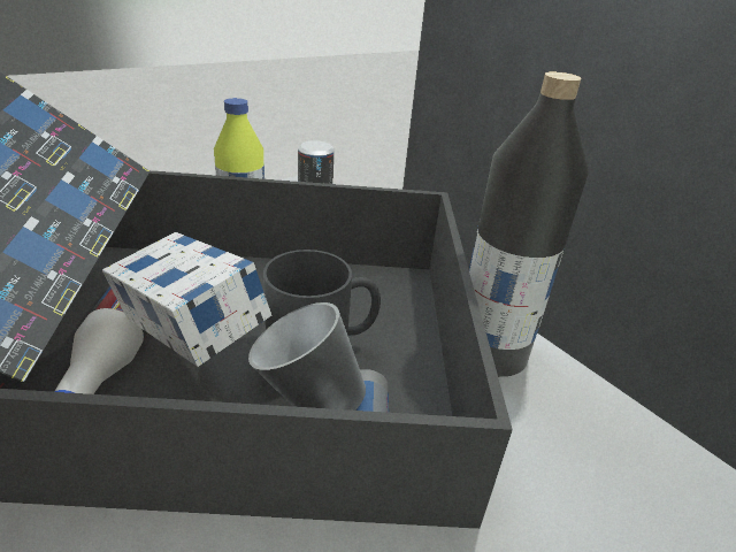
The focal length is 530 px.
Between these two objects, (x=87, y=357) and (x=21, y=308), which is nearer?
(x=21, y=308)

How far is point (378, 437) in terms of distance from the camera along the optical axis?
1.225 feet

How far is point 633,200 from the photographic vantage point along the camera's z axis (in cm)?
78.4

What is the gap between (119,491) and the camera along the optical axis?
1.350ft

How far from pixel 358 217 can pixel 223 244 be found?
0.637 ft

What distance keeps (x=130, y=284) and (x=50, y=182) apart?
0.151m

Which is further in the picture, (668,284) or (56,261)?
(668,284)

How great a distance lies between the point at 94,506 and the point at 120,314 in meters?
0.186

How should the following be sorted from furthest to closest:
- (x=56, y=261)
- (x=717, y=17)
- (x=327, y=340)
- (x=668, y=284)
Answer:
(x=668, y=284) → (x=717, y=17) → (x=56, y=261) → (x=327, y=340)

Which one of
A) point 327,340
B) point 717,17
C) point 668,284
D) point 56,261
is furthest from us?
point 668,284

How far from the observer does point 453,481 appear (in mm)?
399

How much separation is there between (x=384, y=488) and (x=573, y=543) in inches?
6.48

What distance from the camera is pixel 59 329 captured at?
1.946 feet

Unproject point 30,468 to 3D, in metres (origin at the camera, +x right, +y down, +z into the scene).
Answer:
(-0.254, 0.145, 0.398)

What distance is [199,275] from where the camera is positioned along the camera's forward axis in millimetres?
459

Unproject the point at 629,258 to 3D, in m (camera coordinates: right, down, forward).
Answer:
(0.403, -0.027, 0.813)

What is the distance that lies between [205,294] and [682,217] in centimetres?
65.2

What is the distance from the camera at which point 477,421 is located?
0.371 meters

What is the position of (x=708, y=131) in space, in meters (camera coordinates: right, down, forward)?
(0.438, -0.186, 0.678)

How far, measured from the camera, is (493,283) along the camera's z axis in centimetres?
52.9

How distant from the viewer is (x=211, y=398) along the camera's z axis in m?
0.525

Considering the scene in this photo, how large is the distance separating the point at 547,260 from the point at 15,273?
0.474 metres
